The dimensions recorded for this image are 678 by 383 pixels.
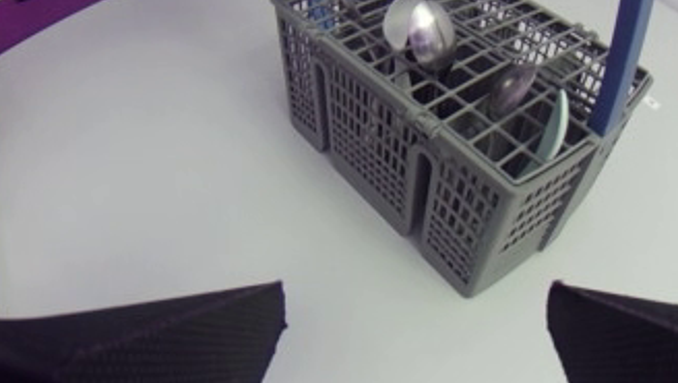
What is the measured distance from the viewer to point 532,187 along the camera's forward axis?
191 millimetres

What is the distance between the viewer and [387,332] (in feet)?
0.91

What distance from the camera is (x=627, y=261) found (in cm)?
29.2

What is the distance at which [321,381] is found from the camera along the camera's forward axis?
0.26 meters

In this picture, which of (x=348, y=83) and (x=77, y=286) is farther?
(x=77, y=286)

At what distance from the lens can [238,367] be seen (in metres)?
0.09

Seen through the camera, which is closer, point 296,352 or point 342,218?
point 296,352

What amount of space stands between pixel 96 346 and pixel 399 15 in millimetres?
211

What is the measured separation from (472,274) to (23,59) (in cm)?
59.8

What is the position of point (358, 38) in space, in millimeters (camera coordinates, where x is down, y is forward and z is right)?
(-89, 264, 10)

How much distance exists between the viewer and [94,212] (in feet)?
1.14

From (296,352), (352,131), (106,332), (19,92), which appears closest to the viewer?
(106,332)

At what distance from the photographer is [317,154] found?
372 mm

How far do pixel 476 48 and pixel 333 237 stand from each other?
0.515ft

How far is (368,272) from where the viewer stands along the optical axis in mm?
305

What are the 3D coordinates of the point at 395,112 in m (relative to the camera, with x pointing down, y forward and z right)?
(-0.040, 0.234, 0.028)

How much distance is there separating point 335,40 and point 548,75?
121 millimetres

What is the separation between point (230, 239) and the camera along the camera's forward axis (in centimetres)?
32.6

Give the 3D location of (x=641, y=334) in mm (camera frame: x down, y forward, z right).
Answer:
(23, 59, 46)

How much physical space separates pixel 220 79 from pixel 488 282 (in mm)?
310

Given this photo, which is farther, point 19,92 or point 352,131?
point 19,92

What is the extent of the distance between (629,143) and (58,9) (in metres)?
0.76

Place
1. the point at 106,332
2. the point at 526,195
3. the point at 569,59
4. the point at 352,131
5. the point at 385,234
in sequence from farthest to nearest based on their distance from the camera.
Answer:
the point at 385,234
the point at 352,131
the point at 569,59
the point at 526,195
the point at 106,332
